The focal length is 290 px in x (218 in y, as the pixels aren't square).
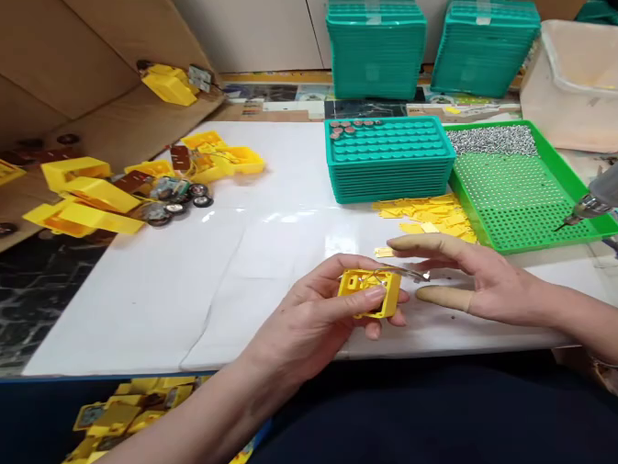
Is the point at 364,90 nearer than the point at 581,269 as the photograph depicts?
No

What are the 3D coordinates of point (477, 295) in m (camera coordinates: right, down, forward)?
(0.121, 0.063, 0.189)

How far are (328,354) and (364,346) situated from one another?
0.053 metres

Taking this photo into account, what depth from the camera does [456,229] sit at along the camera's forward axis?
293 mm

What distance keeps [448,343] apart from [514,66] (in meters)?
0.512

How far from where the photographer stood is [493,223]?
28.2 cm

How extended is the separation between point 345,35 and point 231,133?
23.5cm

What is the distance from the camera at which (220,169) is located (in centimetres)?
39.6

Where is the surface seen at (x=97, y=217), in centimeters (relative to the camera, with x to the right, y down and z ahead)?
(-19.3, -2.0, 36.6)

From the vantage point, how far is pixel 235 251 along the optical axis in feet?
1.156

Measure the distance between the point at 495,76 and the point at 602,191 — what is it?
37.4cm

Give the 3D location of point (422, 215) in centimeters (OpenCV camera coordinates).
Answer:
(12.8, -2.5, 31.3)

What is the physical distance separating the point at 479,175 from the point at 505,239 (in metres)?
0.120

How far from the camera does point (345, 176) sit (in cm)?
31.1

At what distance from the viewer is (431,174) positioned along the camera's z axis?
298 mm

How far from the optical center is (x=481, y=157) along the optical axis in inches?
13.16

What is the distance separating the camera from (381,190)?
32.5 cm

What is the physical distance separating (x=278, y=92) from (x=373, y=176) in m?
0.322

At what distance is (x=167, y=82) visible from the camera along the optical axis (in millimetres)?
465
